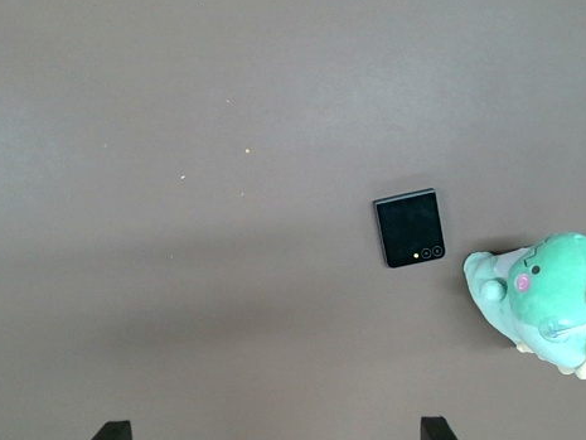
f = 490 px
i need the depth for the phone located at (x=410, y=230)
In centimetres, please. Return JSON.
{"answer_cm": 57.3}
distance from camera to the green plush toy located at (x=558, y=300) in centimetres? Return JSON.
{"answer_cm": 42.6}
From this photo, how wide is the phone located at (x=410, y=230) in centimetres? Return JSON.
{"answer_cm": 7.2}
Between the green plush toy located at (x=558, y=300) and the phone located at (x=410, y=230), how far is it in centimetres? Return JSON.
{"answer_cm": 19.1}
